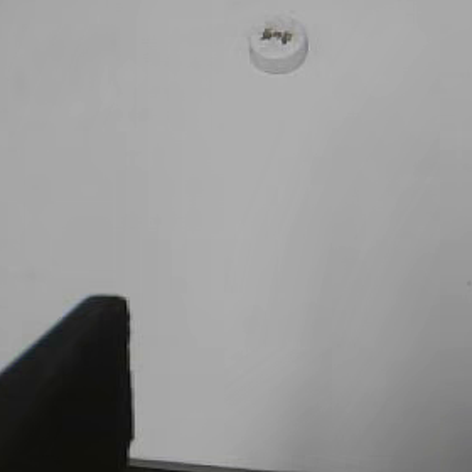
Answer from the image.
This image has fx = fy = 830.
Width of the small white cap please. Use cm.
about 3.0 cm
From this vantage point, how far off is the small white cap? Use cm.
about 43.0 cm
